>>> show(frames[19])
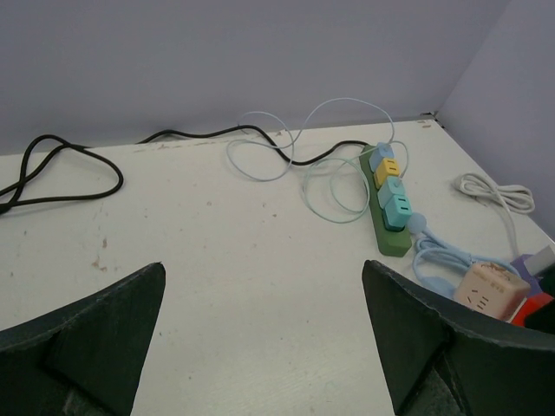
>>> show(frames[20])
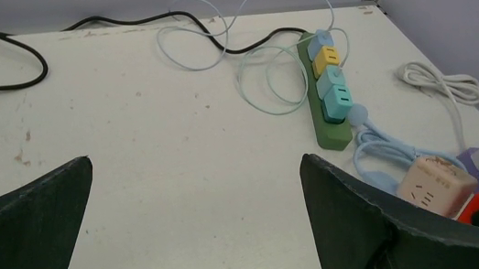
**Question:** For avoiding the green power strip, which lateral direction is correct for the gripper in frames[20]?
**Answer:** Left.

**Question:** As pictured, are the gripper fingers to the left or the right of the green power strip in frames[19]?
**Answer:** Left.

